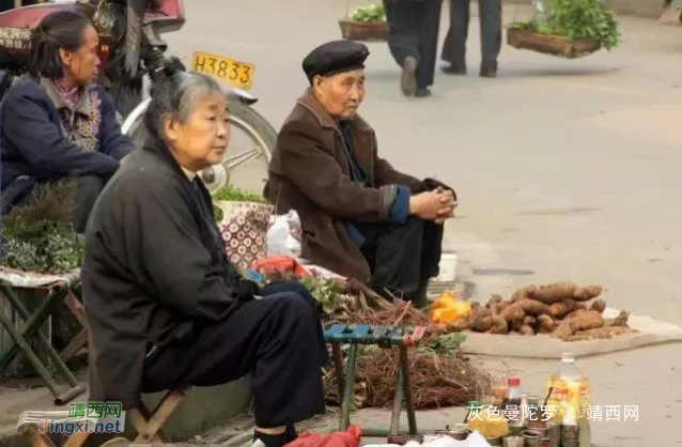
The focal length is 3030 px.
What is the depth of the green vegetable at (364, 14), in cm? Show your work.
Opposite edges: (348, 15), (385, 13)
True size ≈ 36.7 cm
Size in pixels = sqrt((385 - 348)^2 + (15 - 13)^2) = 37 px
Distance from the camera = focal length * true size / size in pixels = 3030 * 36.7 / 37 = 3005.4 cm
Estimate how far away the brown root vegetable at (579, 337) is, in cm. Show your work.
Opposite edges: (563, 339), (591, 337)
True size ≈ 11.7 cm
Size in pixels = sqrt((591 - 563)^2 + (339 - 337)^2) = 28 px
Distance from the camera = focal length * true size / size in pixels = 3030 * 11.7 / 28 = 1266.1 cm
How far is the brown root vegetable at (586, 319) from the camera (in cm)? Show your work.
Opposite edges: (563, 320), (603, 317)
True size ≈ 16.8 cm
Size in pixels = sqrt((603 - 563)^2 + (320 - 317)^2) = 40 px
Distance from the camera = focal length * true size / size in pixels = 3030 * 16.8 / 40 = 1272.6 cm
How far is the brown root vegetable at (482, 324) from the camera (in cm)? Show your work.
Opposite edges: (470, 323), (491, 323)
True size ≈ 8.9 cm
Size in pixels = 491 - 470 = 21 px
Distance from the camera = focal length * true size / size in pixels = 3030 * 8.9 / 21 = 1284.1 cm
